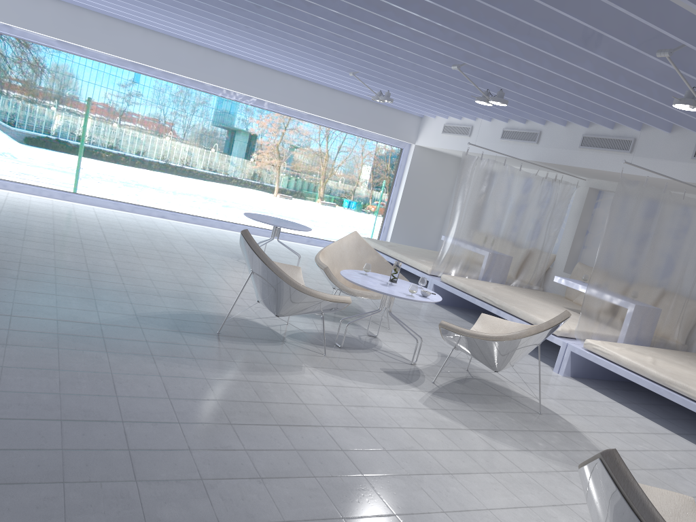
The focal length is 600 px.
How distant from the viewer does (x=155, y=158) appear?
10.0 meters

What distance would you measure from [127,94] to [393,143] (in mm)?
4339

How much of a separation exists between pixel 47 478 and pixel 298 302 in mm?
2123

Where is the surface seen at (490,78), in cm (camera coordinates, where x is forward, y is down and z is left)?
(576, -174, -136)

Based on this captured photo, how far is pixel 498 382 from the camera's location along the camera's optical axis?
475 centimetres

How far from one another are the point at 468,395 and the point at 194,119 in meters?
7.58

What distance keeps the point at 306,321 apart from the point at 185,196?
238 inches

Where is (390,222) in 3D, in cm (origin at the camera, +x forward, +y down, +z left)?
(1037, -66, -73)

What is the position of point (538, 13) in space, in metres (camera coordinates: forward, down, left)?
(3.72, -1.53, -1.18)

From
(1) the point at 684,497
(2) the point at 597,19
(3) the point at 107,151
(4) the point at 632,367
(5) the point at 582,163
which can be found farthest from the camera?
(3) the point at 107,151

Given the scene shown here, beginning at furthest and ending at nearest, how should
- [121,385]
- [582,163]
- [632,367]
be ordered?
[582,163] > [632,367] > [121,385]

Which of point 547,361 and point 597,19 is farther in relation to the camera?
point 547,361

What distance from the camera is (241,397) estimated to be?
3242 millimetres

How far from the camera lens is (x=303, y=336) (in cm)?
466

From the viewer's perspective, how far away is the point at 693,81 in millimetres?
4460

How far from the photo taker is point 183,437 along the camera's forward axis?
267 centimetres

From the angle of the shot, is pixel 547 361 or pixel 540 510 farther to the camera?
pixel 547 361

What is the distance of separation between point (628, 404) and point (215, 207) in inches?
299

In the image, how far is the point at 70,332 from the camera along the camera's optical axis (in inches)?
140

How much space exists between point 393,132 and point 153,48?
385cm

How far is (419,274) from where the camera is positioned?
763 cm

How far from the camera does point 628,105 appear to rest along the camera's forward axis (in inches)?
223
